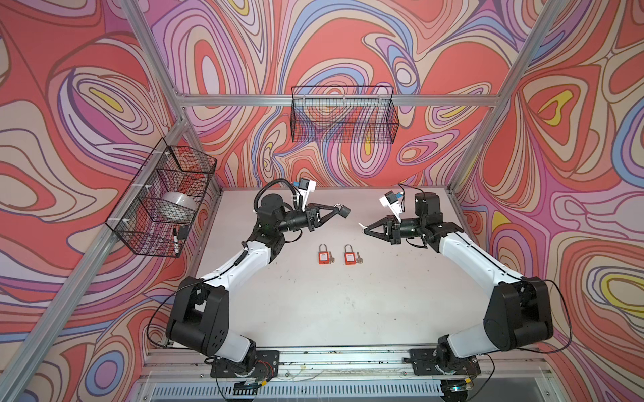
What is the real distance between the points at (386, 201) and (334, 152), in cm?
50.5
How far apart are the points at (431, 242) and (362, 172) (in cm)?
65.1
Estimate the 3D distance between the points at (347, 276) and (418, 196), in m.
0.418
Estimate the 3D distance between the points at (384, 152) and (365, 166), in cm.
11.3
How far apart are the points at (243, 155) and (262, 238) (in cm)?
62.8
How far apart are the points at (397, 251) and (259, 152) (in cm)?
74.7
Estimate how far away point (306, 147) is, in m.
1.112
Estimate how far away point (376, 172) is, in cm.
122.4
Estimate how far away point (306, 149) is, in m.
1.118
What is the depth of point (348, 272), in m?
0.949
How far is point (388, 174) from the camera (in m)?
1.234
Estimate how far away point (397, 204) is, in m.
0.720
